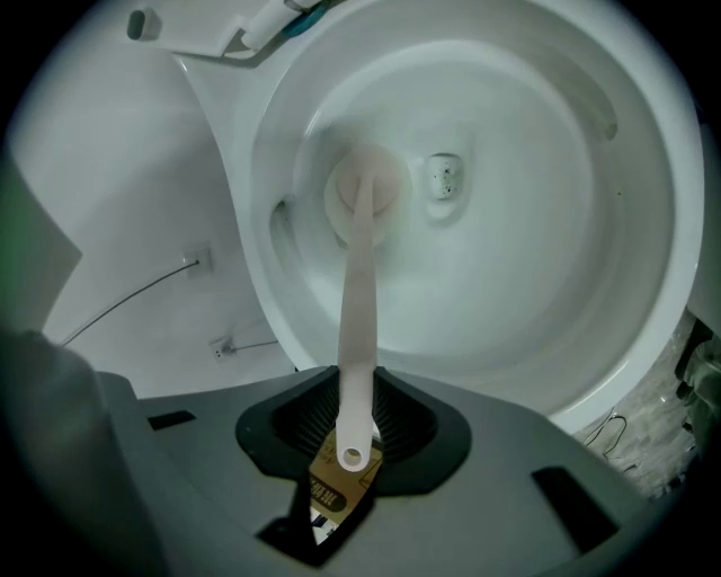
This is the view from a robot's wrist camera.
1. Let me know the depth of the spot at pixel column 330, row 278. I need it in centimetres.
22.0 cm.
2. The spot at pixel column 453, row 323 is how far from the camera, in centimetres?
Looks like 17.1 cm.
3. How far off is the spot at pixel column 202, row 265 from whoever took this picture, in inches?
I'd say 18.5 in.
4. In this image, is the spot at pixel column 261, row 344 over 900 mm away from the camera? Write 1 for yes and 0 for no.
0
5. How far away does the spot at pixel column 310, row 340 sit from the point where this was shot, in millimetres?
It's 177 mm away.
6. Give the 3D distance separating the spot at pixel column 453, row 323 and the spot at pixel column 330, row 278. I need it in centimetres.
It comes to 15.7 cm.
